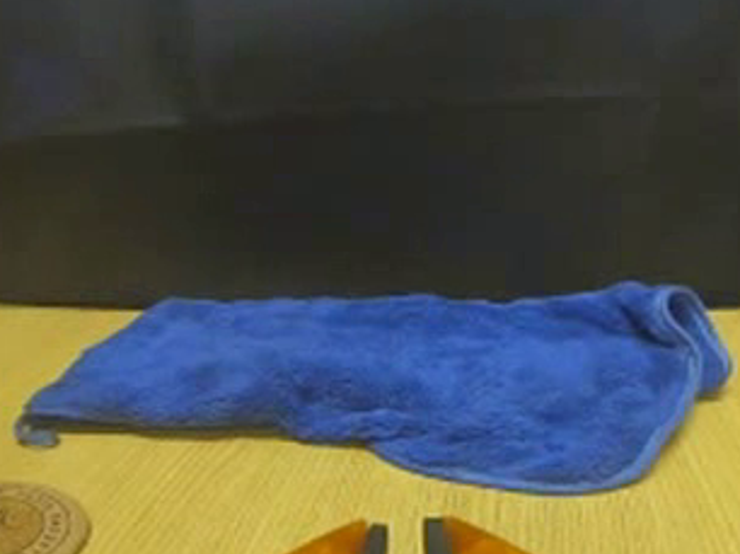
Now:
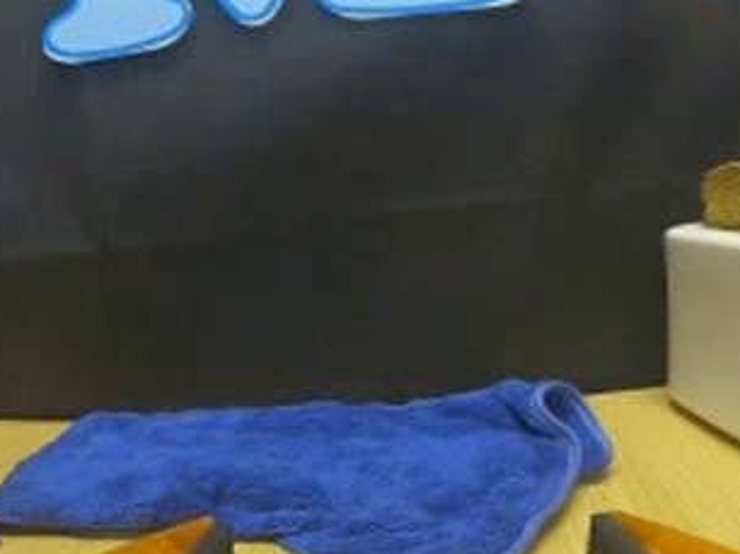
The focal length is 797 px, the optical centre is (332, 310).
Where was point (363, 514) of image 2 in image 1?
[468, 418]
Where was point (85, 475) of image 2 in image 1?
[161, 365]
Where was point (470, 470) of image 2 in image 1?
[583, 377]
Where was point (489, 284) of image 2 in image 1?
[605, 188]
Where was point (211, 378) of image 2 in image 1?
[301, 271]
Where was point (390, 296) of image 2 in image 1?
[500, 193]
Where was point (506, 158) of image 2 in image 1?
[633, 57]
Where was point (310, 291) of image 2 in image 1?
[416, 183]
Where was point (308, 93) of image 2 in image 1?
out of view
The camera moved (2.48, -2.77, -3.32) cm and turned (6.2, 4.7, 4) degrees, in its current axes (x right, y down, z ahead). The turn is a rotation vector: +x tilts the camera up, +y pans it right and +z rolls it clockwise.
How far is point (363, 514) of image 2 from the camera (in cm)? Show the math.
Match in image 1: (468, 418)
Lens distortion: too large to triangulate
Depth by eye ≈ 41.3 cm
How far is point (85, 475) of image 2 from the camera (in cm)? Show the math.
Match in image 1: (161, 365)
Lens distortion: too large to triangulate
Depth by eye ≈ 47.9 cm
